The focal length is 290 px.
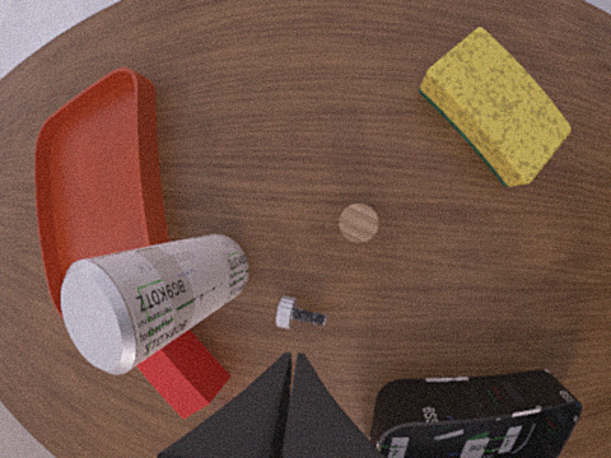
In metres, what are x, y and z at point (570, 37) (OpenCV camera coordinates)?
(0.250, -0.186, 0.151)

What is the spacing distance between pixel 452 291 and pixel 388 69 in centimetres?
17.5

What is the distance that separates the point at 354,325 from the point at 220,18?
0.292 m

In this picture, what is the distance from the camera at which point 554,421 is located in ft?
0.498

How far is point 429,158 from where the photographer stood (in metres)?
0.192

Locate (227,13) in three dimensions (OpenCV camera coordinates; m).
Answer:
(-0.076, -0.199, 0.213)

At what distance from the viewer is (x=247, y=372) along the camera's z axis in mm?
232

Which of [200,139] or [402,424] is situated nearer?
[402,424]

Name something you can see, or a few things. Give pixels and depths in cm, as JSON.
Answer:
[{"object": "block", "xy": [185, 374], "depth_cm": 19.6}, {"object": "cylinder", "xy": [358, 223], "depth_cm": 16.9}, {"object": "key", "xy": [466, 430], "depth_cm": 19.2}, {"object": "tray", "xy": [98, 176], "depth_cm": 24.8}, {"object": "bolt", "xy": [290, 313], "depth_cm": 19.9}, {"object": "bin", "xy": [472, 406], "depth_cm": 15.6}]

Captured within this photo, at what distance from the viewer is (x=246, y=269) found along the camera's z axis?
21.4cm

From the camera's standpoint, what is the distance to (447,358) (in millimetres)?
198

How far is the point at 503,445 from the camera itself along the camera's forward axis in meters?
0.188

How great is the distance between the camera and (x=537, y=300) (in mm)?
180

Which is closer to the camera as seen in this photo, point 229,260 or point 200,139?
point 229,260

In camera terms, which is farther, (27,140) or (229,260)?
(27,140)

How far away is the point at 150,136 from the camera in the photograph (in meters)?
0.224

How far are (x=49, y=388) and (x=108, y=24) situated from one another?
1.911ft

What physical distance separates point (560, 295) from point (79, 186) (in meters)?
0.485
